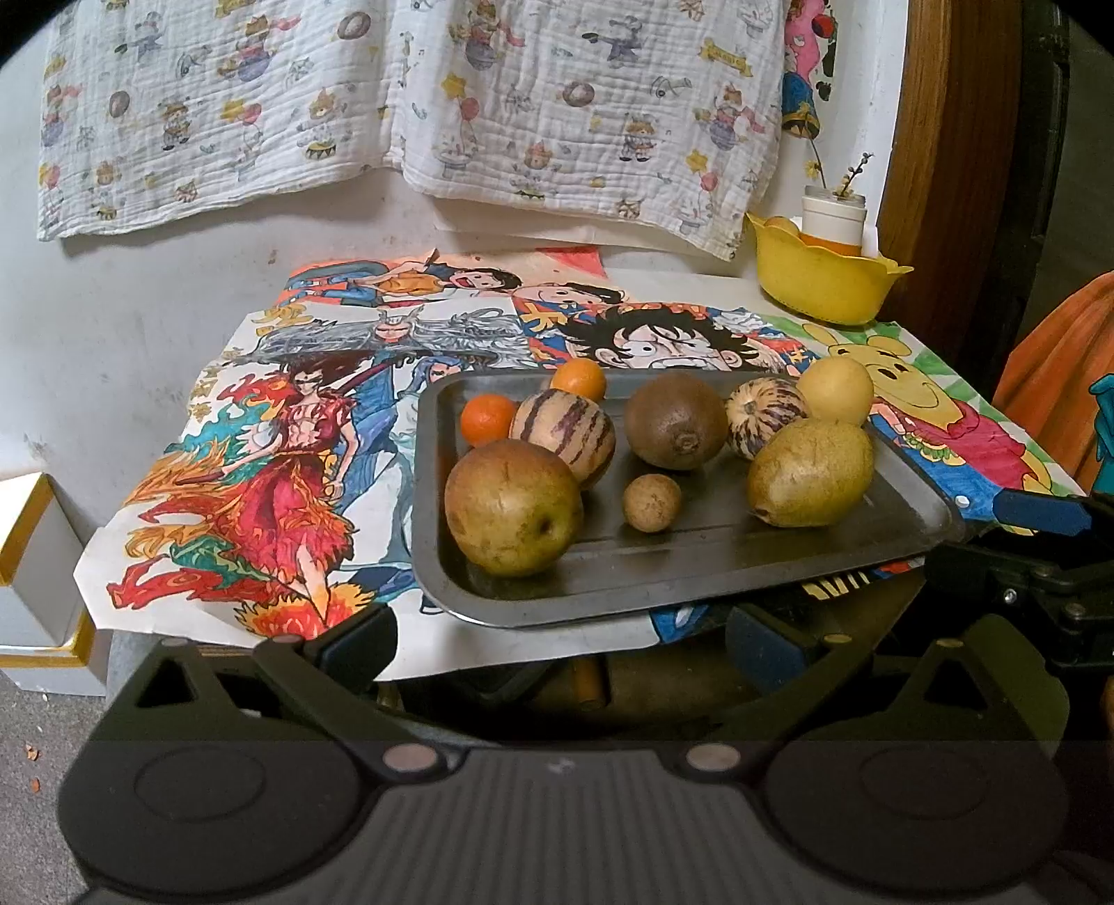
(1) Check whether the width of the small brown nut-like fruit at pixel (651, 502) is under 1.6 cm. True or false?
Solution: false
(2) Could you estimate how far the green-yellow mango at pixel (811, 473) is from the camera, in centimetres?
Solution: 22.0 cm
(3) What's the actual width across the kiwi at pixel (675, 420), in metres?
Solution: 0.055 m
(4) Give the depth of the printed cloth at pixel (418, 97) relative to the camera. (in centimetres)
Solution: 39.4 cm
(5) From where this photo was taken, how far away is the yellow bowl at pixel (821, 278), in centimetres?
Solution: 50.5 cm
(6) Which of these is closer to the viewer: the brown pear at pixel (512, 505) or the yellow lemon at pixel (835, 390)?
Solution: the brown pear
